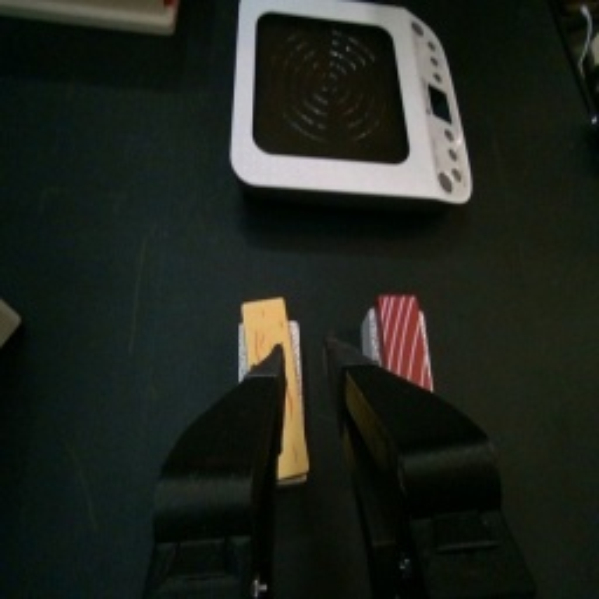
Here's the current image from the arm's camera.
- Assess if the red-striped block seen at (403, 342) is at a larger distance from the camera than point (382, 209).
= no
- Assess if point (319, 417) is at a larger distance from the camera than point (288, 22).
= no
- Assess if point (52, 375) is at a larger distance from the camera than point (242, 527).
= yes
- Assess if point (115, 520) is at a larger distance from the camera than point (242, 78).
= no
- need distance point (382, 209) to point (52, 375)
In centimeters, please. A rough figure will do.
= 23
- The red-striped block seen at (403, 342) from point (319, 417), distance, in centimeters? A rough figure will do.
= 6
